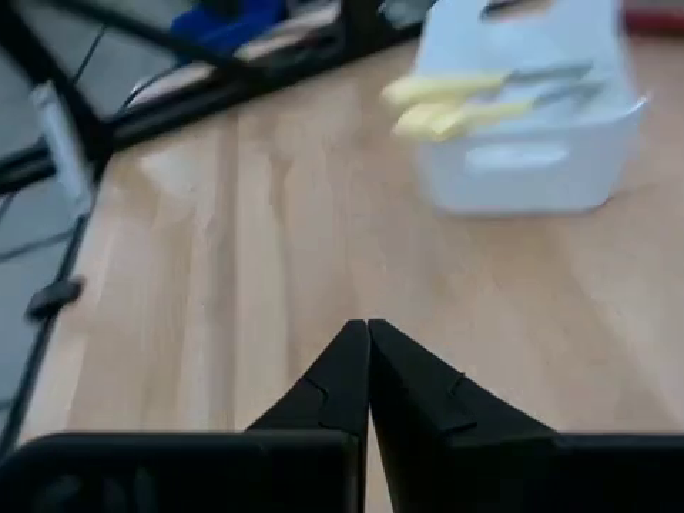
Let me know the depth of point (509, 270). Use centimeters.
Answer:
30.8 centimeters.
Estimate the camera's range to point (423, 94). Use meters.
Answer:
0.306 meters.
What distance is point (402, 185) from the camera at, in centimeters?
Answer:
38.4 centimeters.
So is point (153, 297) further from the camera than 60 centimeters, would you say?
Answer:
No.
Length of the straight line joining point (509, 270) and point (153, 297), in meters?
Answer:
0.285 meters.
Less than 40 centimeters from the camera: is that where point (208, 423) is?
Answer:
Yes.
